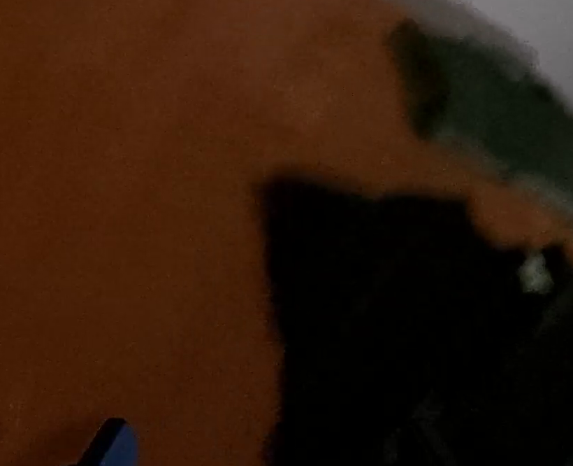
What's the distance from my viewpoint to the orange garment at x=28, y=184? Approx. 242 mm
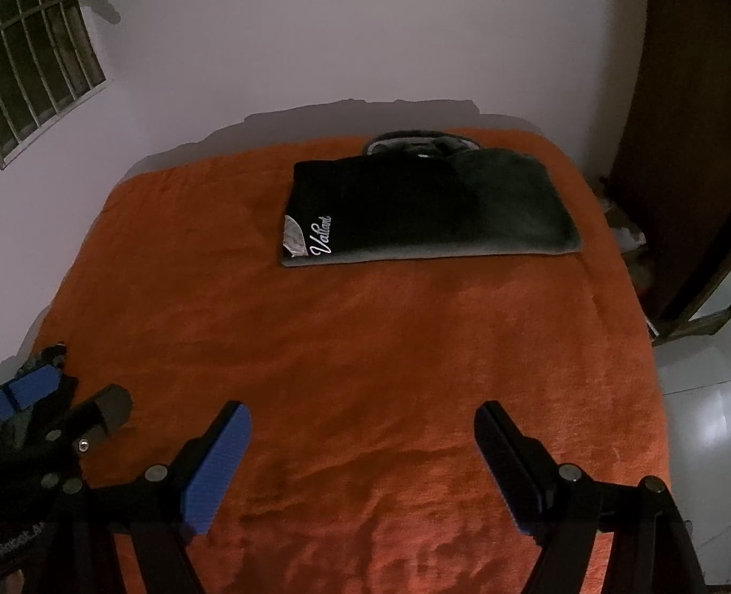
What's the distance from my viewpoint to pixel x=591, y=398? Approx. 395 mm
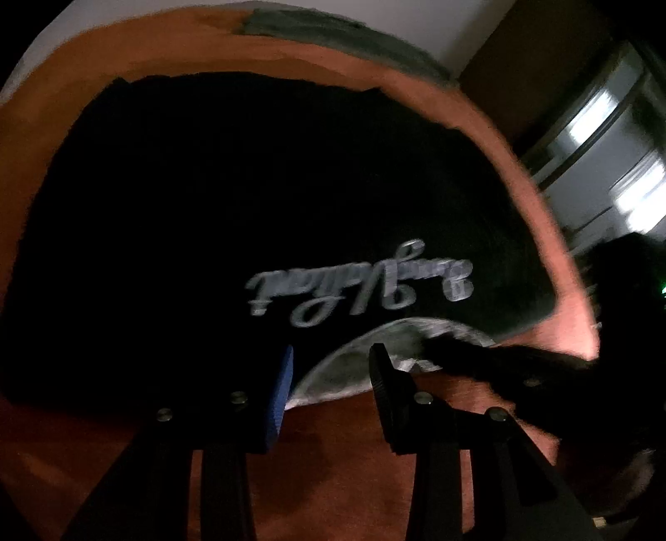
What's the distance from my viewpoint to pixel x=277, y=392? Approx. 87 mm
